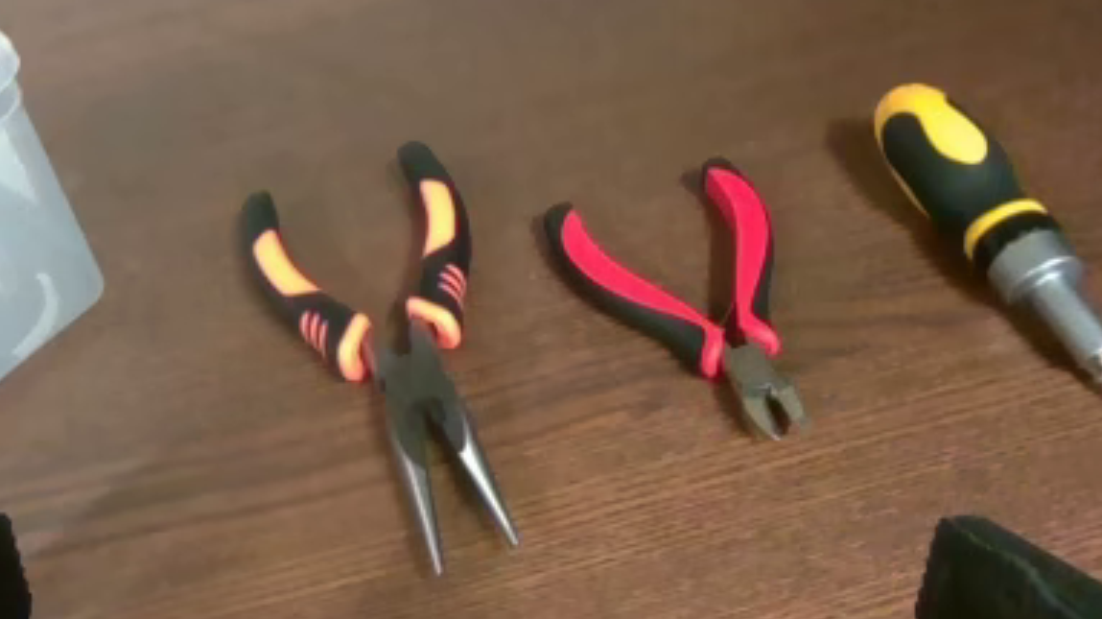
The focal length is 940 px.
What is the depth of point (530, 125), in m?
0.372
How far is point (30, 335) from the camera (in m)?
0.310
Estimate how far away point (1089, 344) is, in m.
0.249
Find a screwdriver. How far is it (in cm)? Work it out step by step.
Position in the image: (948, 162)
Endpoints: (979, 273), (1046, 214)
Span in pixels = √((1046 − 979)² + (273 − 214)²) = 89 px
Actual span ≈ 2.5 cm
Distance from the camera = focal length × actual span / span in pixels = 940 × 2.5 / 89 = 26.4 cm
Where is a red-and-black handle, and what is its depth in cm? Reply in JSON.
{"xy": [335, 326], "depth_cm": 28.4}
